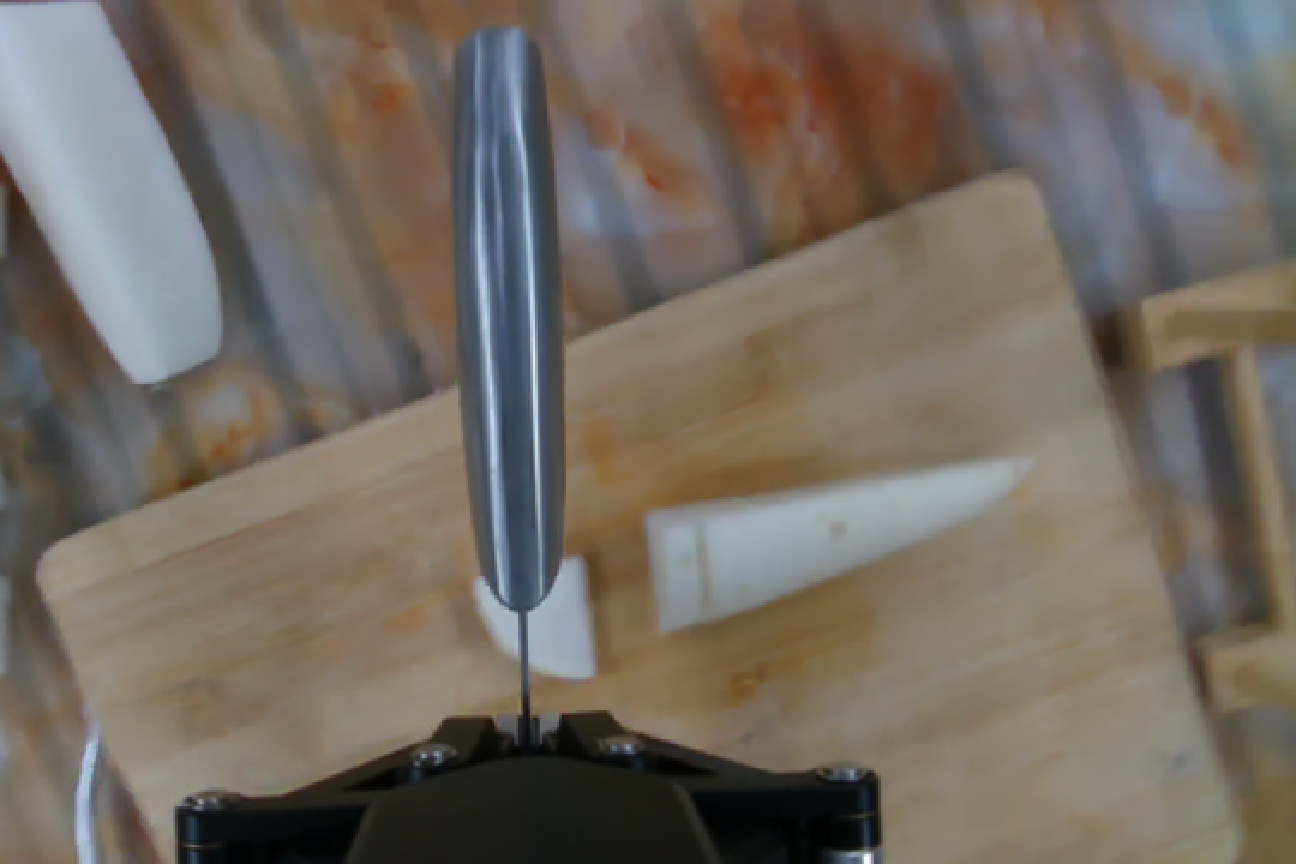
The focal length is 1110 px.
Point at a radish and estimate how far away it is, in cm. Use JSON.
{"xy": [831, 541], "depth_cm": 33.1}
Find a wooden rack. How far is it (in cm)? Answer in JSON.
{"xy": [1237, 481], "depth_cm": 35.9}
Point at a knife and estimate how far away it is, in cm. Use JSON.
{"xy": [507, 313], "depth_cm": 14.2}
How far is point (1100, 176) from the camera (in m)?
0.362
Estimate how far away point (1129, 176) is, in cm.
36.1
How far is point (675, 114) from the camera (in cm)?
36.8
